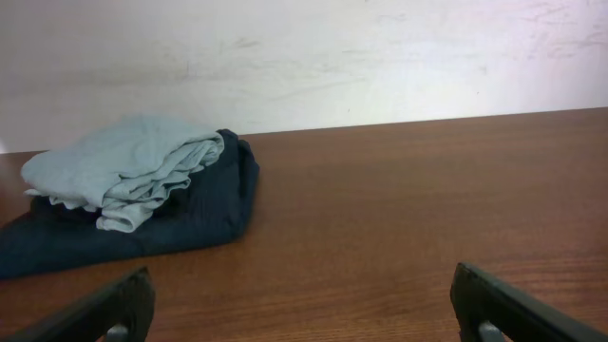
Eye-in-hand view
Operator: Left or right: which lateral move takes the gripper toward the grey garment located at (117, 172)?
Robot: left
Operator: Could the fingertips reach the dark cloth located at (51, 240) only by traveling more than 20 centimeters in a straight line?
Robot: Yep.
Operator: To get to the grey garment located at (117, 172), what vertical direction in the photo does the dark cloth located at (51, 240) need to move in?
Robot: up
